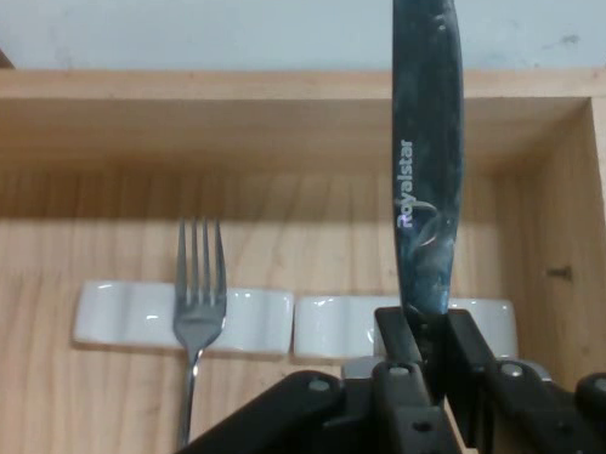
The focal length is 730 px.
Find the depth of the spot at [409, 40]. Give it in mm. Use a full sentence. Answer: From the lens, the spot at [409, 40] is about 176 millimetres away.
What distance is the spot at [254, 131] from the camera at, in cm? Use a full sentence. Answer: Measured from the camera, the spot at [254, 131] is 35.2 centimetres away.
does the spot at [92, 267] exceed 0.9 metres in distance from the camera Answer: No
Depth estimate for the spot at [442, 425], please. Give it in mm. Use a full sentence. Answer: The spot at [442, 425] appears at a camera distance of 113 millimetres.
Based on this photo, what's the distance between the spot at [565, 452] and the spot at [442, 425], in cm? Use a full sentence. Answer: The distance of the spot at [565, 452] from the spot at [442, 425] is about 1.8 centimetres.
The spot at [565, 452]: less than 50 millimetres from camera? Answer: No
